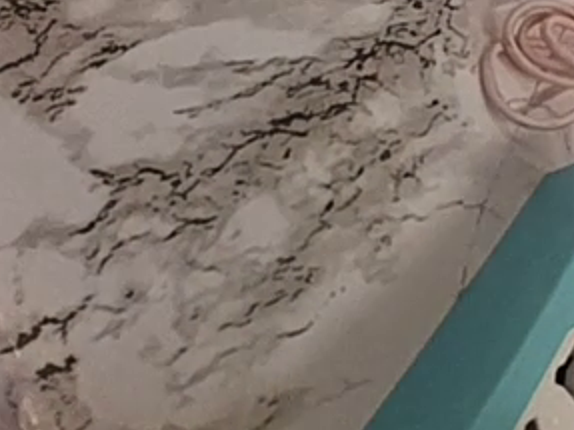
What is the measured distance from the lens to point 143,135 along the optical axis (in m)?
0.121

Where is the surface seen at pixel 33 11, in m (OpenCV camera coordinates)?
(-0.048, -0.037, 0.117)

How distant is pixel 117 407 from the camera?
106 millimetres

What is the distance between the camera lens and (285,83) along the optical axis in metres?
0.137

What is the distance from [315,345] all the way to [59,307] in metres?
0.047

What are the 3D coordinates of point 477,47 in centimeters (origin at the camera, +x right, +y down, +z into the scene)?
(4.9, -4.4, 16.7)

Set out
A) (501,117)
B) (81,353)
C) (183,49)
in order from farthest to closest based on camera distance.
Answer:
(501,117) > (183,49) > (81,353)

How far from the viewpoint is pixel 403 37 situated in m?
0.156

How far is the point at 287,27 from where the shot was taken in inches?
5.56

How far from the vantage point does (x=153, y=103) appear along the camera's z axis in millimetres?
123

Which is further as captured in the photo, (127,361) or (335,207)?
(335,207)

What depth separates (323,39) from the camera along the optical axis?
0.474ft

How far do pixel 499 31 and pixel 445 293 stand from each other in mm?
78

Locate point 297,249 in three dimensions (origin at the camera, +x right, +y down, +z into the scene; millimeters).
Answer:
(2, 6, 128)

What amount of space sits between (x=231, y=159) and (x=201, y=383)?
42 mm

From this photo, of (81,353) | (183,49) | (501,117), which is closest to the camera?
(81,353)

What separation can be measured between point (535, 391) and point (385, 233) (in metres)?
0.047

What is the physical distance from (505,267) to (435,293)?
0.63 inches

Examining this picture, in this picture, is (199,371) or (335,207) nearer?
(199,371)

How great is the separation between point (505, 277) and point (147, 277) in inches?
2.81

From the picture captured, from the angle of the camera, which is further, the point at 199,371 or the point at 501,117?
the point at 501,117

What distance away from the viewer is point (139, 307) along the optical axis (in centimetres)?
11.2

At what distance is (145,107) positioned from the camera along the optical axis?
4.81 inches
